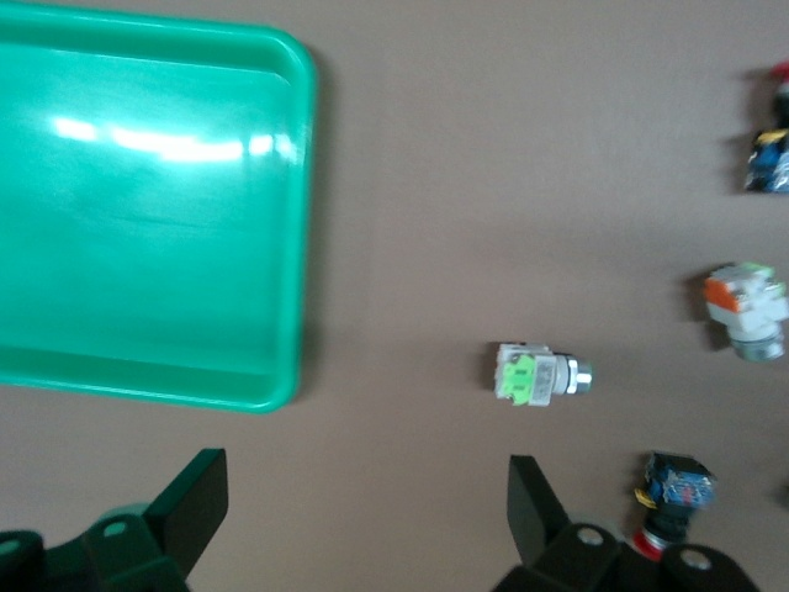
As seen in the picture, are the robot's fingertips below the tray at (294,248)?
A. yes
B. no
A
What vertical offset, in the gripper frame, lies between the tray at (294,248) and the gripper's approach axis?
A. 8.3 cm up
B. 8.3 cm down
A
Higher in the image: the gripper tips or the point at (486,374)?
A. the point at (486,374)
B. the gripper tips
A
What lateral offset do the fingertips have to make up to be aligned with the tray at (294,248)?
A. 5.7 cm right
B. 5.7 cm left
B
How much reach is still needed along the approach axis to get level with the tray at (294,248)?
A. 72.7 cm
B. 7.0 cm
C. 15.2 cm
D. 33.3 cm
C
